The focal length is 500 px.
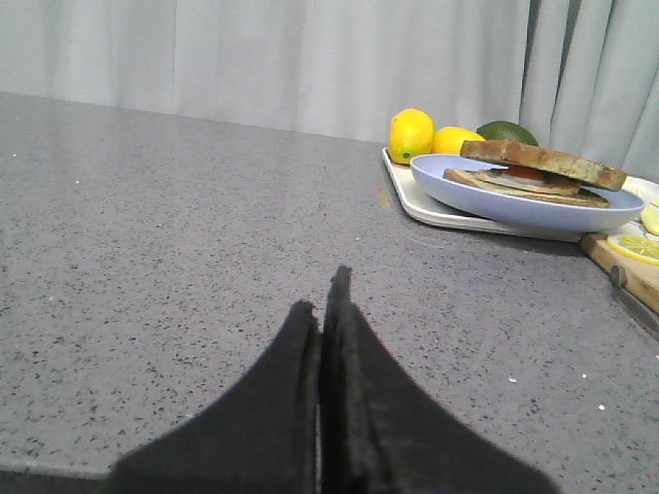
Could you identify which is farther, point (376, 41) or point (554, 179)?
point (376, 41)

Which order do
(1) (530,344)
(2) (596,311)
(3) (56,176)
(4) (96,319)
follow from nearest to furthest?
(4) (96,319)
(1) (530,344)
(2) (596,311)
(3) (56,176)

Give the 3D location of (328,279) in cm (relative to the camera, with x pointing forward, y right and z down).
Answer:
(34.3, -0.1, 3.8)

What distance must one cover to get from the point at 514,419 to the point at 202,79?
65.4 centimetres

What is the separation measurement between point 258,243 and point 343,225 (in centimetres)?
8.6

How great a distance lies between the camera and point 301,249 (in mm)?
383

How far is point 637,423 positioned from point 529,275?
15.5cm

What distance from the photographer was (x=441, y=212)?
0.497 m

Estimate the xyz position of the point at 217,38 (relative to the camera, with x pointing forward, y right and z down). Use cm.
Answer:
(72.7, -16.1, -26.6)

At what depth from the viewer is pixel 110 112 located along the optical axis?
726 mm

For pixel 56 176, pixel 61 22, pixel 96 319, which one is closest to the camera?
pixel 96 319

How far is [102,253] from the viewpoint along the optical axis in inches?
13.30

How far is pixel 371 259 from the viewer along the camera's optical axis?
14.97 inches

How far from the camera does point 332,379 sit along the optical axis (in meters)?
0.098

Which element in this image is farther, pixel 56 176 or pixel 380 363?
pixel 56 176

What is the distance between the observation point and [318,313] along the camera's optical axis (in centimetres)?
30.3

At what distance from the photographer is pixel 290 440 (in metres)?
0.063

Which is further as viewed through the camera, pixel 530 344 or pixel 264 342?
pixel 530 344

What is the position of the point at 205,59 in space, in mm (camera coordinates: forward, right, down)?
(737, -181, -240)

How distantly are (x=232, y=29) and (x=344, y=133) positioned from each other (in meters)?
0.220

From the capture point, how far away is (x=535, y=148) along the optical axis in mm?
461

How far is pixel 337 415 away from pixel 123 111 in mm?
749

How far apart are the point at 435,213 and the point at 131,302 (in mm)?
271
